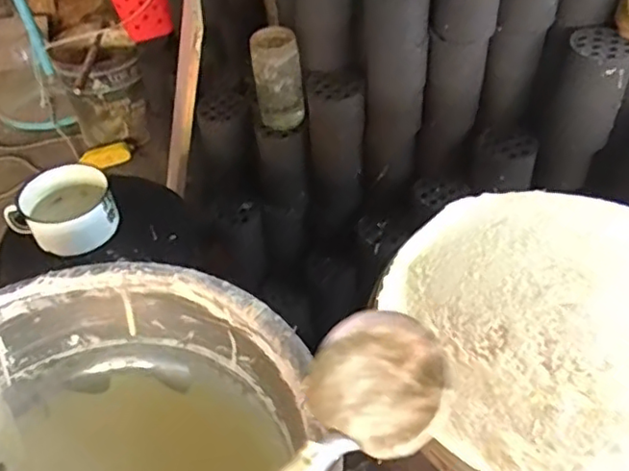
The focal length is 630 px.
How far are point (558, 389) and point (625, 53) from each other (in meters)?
0.62

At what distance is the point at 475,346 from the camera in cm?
58.2

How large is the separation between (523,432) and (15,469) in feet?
2.28

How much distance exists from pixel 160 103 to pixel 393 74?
3.834ft

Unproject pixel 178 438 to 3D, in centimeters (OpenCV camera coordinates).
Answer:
(-19.6, 29.3, 90.6)

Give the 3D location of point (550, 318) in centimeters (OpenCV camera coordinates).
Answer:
(22.3, 7.9, 59.5)

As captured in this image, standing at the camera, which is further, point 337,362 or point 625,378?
point 625,378

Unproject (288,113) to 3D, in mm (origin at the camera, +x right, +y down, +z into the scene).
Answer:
(-48, -220, 1137)

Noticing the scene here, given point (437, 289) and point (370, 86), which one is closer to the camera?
point (437, 289)

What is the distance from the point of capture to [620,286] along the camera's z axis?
62.0cm

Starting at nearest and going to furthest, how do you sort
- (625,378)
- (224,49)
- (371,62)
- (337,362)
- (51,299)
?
(337,362)
(625,378)
(51,299)
(371,62)
(224,49)

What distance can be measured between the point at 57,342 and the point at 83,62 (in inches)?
50.15

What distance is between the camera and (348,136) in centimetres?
114.8

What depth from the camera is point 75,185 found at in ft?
3.56

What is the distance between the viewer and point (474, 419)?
1.748 feet

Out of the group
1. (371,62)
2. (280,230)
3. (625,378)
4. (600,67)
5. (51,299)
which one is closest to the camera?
(625,378)

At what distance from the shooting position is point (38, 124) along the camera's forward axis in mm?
2200

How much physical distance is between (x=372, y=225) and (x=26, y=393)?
0.67 metres

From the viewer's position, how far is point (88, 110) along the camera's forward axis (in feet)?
6.48

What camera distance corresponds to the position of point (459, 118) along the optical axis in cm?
110.8

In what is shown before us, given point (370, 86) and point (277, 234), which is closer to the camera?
point (370, 86)

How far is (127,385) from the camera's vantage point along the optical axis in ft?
3.03

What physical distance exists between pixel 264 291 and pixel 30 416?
53.9cm
